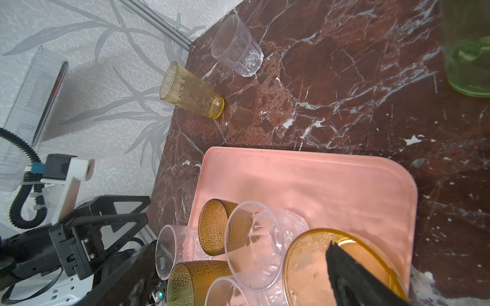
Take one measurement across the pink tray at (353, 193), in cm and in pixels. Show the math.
Real size ≈ 38.1 cm
Edges: (201, 166), (414, 229)
Apparent size = √((414 − 201)² + (229 − 166)²) = 222 px
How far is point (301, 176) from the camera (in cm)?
25.9
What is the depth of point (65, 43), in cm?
55.2
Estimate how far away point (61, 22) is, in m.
0.543
